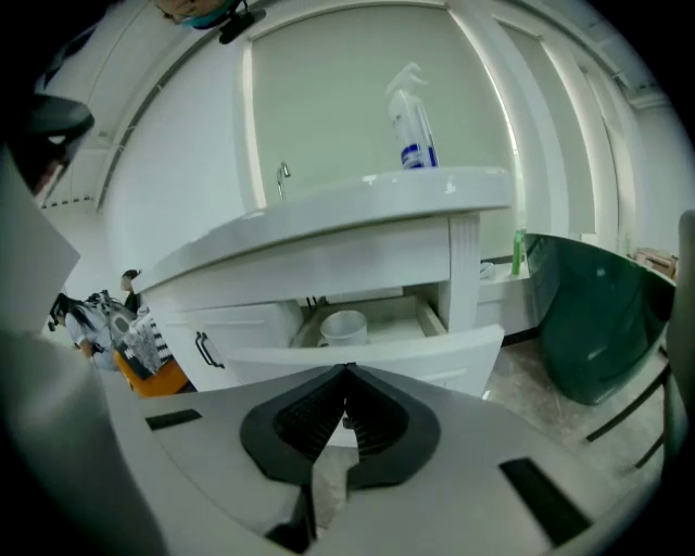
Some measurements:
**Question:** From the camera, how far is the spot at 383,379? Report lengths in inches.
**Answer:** 3.3 in

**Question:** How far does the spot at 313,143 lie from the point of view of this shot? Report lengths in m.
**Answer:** 0.699 m

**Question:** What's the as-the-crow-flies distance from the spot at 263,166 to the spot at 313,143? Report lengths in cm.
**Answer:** 31.9 cm

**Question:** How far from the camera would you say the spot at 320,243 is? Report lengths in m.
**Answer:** 0.220 m

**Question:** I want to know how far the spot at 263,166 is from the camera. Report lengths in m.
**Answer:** 0.763 m

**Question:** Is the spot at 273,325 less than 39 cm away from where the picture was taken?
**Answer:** yes

